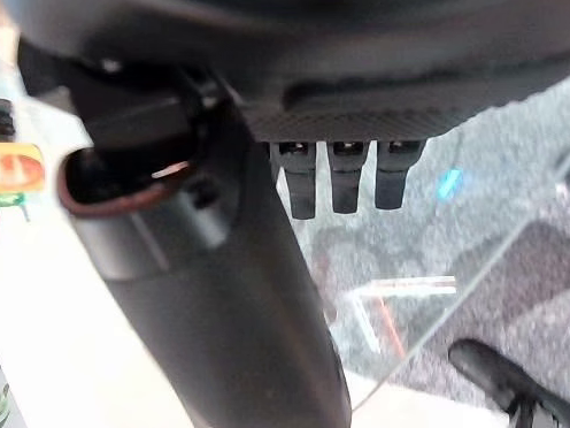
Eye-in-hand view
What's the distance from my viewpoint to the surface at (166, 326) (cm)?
6.9 centimetres
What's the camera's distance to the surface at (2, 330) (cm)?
43.7 centimetres
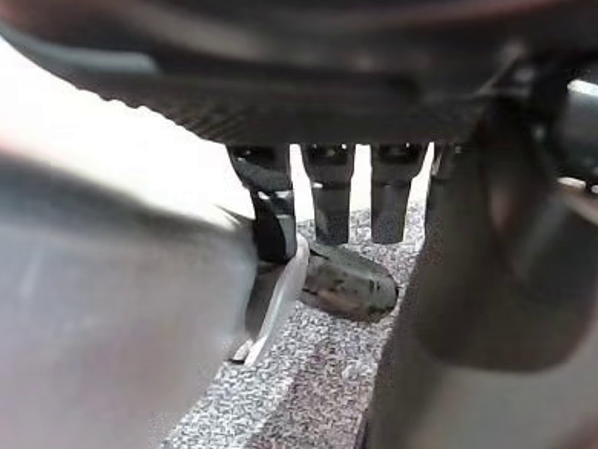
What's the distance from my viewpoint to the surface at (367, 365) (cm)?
51.6 centimetres
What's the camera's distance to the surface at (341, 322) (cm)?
53.0 centimetres
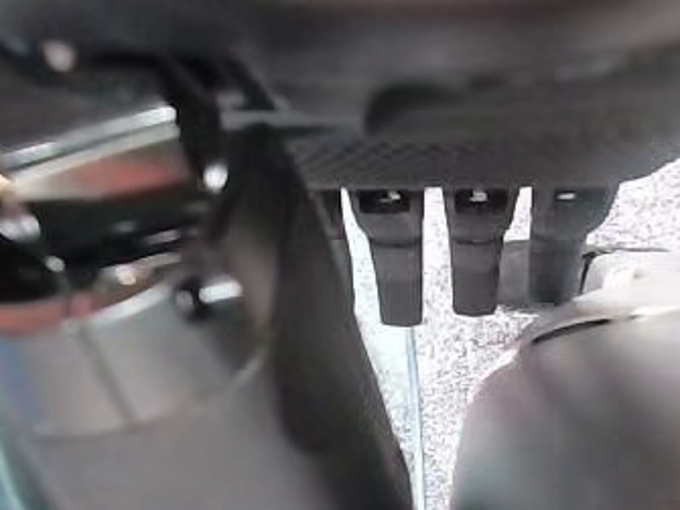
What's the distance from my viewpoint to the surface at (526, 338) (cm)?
13.9 centimetres
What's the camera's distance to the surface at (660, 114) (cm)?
5.5 centimetres
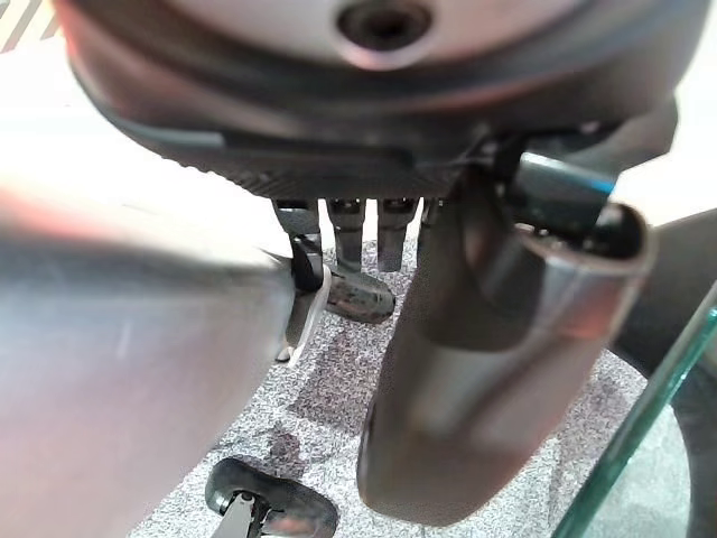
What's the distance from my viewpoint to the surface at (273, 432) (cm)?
51.5 centimetres
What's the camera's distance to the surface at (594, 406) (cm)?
55.4 centimetres
